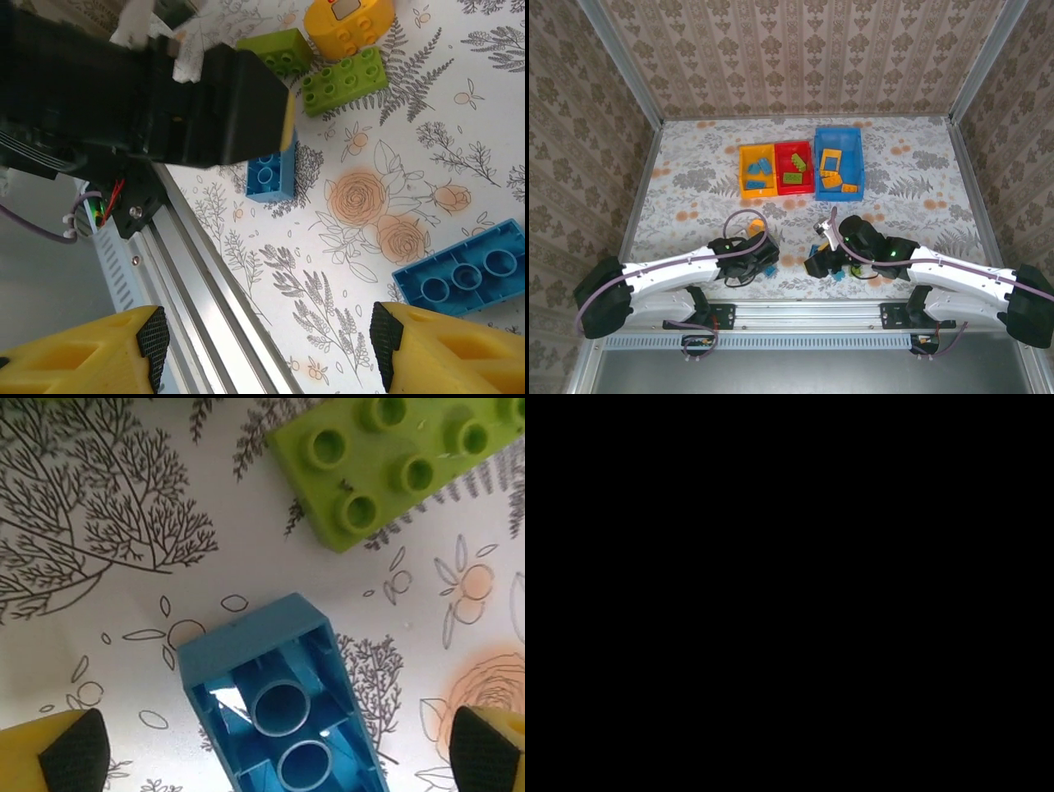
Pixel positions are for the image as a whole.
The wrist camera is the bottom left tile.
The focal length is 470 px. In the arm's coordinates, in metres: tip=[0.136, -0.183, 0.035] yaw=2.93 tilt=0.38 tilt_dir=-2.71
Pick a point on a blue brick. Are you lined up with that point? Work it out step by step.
Blue brick: pixel (290, 738)
Going straight down, the gripper lands at: (272, 719)
Gap right in the image ≈ 0.004 m
Gap up in the image ≈ -0.006 m
Image right, in the arm's axes = (cos(yaw), sin(yaw)) = (cos(2.93), sin(2.93)) = (-0.978, 0.210)
Image up, in the arm's axes = (-sin(yaw), cos(yaw)) = (-0.210, -0.978)
Move = gap right * image right + gap up * image up = 0.004 * (-0.978, 0.210) + (-0.006) * (-0.210, -0.978) = (-0.003, 0.007) m
Goal = tip + move = (0.136, -0.183) + (-0.003, 0.007) = (0.133, -0.176) m
Length of the move = sqrt((-0.003)^2 + 0.007^2) = 0.008 m
Lined up (within 0.02 m)? 0.008 < 0.02, so yes
